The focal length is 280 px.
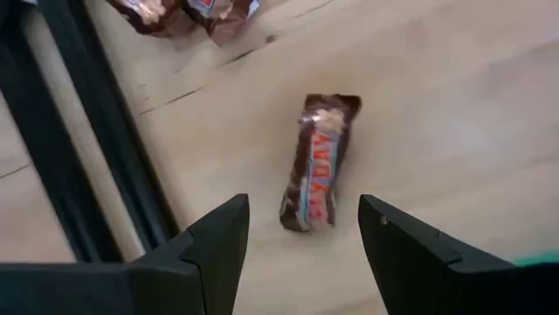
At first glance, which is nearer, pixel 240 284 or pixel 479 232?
pixel 479 232

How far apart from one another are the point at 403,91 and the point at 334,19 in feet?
0.213

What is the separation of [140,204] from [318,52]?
16.3 centimetres

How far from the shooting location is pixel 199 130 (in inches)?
8.03

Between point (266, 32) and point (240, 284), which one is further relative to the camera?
point (240, 284)

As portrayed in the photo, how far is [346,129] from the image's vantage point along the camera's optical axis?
0.542 feet

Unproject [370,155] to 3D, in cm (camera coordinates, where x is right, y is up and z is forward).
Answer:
(6.0, 0.3, 19.0)

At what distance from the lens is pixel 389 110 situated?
18.6 cm

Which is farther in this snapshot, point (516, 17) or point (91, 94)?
point (91, 94)

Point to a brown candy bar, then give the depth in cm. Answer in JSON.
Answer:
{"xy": [317, 163], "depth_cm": 16.5}

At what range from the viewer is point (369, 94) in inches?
7.35

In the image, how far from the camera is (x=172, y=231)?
0.678 ft

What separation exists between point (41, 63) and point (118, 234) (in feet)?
0.455

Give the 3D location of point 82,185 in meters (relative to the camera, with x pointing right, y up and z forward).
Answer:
(-0.149, -0.019, 0.210)

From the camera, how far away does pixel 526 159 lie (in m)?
0.178

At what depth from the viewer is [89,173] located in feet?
0.697

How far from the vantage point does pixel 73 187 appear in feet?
0.685

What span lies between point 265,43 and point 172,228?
14.8 centimetres
